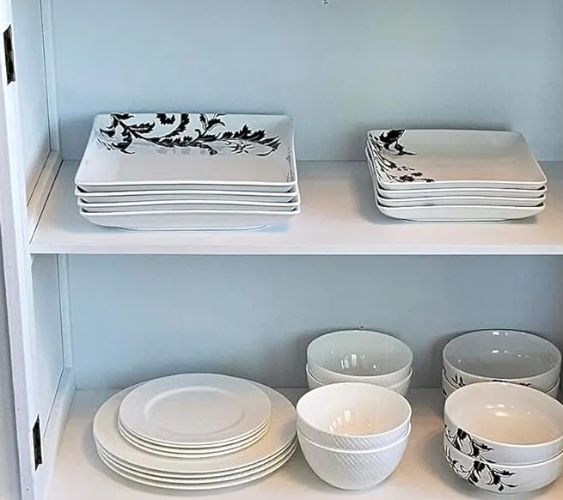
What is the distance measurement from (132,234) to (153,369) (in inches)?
18.1

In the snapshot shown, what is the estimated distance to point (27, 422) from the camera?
1.93m

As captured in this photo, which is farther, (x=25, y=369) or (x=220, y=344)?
(x=220, y=344)

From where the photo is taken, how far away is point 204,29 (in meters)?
2.14

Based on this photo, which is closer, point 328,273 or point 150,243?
point 150,243

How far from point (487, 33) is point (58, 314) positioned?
0.81m

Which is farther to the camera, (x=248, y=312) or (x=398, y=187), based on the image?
(x=248, y=312)

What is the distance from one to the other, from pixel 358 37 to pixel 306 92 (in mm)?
118

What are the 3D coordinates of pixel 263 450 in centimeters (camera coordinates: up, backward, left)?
(-30, -211, 3)

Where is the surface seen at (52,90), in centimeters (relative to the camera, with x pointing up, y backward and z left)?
(24, -218, 35)

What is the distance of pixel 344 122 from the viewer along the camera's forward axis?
2.20 meters

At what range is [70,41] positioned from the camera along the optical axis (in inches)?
84.6

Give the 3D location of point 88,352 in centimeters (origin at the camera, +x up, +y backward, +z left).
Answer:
(-17, -232, 32)

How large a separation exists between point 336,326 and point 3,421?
61 centimetres

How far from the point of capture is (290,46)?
2151mm

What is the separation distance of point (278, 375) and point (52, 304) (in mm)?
398

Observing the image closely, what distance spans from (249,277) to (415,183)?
1.35 feet

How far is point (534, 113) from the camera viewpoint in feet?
7.20

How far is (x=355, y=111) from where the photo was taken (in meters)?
2.19

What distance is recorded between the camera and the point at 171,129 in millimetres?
2147

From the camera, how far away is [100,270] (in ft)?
7.42
